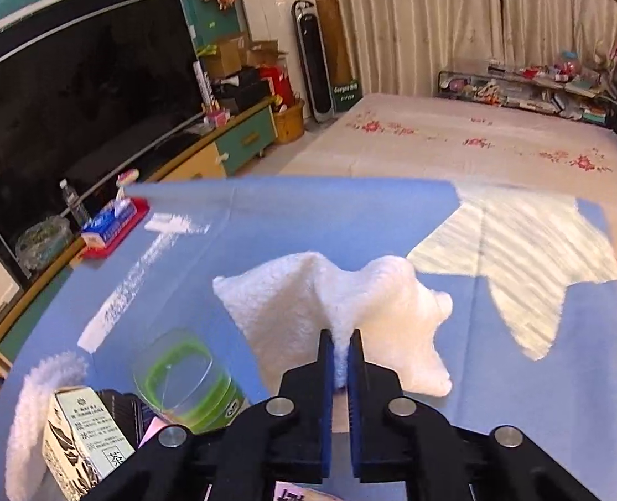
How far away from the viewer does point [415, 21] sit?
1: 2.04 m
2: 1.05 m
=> 1
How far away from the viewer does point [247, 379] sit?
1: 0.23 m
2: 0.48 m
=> 1
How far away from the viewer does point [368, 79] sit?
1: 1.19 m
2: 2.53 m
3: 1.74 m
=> 2
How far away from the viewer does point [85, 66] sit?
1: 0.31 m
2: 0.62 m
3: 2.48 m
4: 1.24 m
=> 4
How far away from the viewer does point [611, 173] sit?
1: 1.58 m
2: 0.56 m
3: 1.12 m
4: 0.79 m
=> 3
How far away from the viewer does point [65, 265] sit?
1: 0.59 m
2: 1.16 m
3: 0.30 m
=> 2
